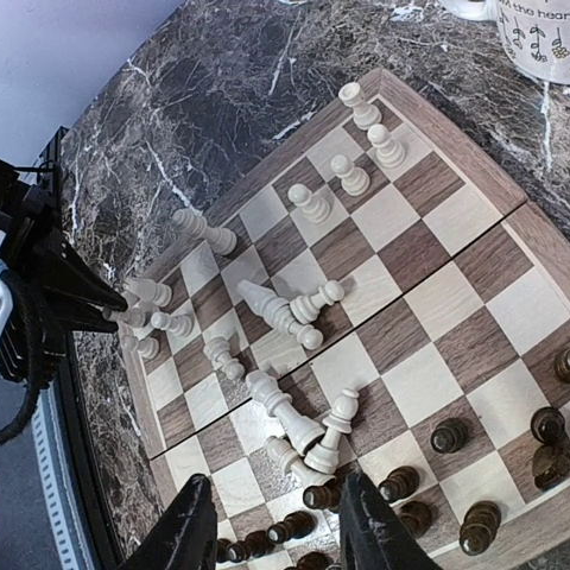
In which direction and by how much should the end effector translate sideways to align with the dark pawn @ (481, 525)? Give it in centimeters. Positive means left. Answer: -7.6
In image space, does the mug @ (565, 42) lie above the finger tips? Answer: yes
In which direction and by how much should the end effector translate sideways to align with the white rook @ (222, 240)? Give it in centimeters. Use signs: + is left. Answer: +3.6
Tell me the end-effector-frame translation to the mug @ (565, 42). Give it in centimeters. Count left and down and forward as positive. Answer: -15.7, -14.0, +13.5
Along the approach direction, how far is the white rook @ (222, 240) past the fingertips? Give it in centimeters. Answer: 18.9
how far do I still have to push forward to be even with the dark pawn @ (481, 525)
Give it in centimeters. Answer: 0.9
